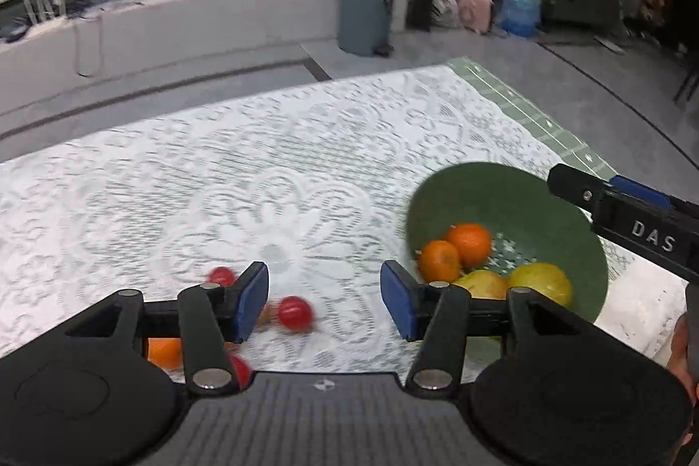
If you slide a card upward over the picture from the bottom, which of the small red round fruit at column 295, row 313 or the orange at column 471, row 240 disappears later?
A. the orange
B. the small red round fruit
Answer:
A.
If you kept only the pixel columns with index above width / 2, would the yellow fruit at column 546, row 279 still be visible?
A. yes
B. no
Answer:
A.
If the orange at column 471, row 240 were pushed directly toward the centre of the photo, which way would it move in the image, right or left?
A. left
B. right
Answer:
A.
Could the gripper sweep through the whole right half of the photo and hit the orange at column 471, row 240?
A. no
B. yes
Answer:
B.
If a crop mistakenly cut the yellow fruit at column 546, row 279 out of the photo, which half was kept, right or left?
A. right
B. left
Answer:
B.
